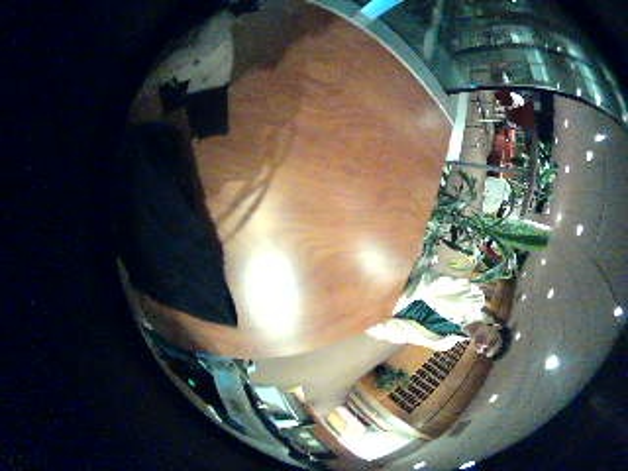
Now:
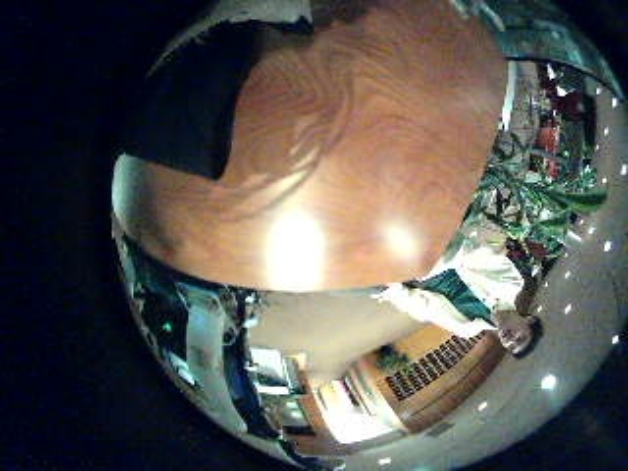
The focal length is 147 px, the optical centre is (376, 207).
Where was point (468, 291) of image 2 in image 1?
[435, 314]
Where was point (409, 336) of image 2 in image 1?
[398, 353]
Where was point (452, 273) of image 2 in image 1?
[418, 302]
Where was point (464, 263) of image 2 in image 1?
[427, 293]
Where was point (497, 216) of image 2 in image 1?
[453, 243]
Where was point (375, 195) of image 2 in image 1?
[333, 299]
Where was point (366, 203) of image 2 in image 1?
[327, 304]
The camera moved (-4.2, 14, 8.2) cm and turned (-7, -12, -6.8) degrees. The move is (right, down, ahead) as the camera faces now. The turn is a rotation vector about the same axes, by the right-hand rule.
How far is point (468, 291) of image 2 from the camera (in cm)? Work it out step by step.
Same point in image 1: (435, 314)
Lens distortion: too large to triangulate
Depth by eye ≈ 54.5 cm
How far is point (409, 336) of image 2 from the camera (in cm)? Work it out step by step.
Same point in image 1: (398, 353)
Lens distortion: too large to triangulate
Depth by eye ≈ 340.2 cm
